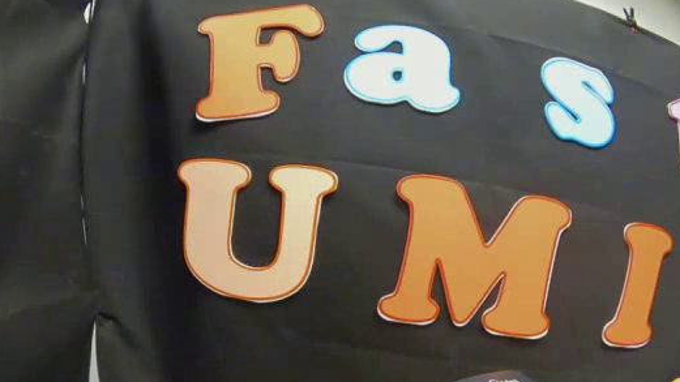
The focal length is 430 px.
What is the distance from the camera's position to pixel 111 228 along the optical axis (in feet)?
2.695

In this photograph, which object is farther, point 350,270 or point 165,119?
point 165,119

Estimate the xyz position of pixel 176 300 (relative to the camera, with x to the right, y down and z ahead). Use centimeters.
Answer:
(-36.3, 27.4, 84.8)

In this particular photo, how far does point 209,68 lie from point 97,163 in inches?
13.82

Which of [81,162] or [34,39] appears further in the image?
[81,162]

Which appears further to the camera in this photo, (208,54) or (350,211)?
(208,54)

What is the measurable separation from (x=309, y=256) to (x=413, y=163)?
11.30 inches

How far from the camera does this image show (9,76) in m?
0.583

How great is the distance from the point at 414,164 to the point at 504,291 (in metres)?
0.325

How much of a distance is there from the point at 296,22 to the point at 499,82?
45.1 centimetres

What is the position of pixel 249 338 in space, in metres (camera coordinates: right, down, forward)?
(-0.182, 0.346, 0.797)

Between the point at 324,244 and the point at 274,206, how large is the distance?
0.128 meters

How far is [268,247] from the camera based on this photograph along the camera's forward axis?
80.4cm

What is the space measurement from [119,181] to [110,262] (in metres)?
0.212

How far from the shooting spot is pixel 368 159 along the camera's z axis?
0.810 metres

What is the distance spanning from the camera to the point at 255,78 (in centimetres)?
84.9

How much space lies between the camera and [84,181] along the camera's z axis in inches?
32.10

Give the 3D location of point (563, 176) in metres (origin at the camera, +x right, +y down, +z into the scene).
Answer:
(0.474, -0.061, 0.799)

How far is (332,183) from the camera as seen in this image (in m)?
0.799

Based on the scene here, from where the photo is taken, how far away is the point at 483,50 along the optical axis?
85.3 centimetres

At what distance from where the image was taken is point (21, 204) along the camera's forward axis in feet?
1.977
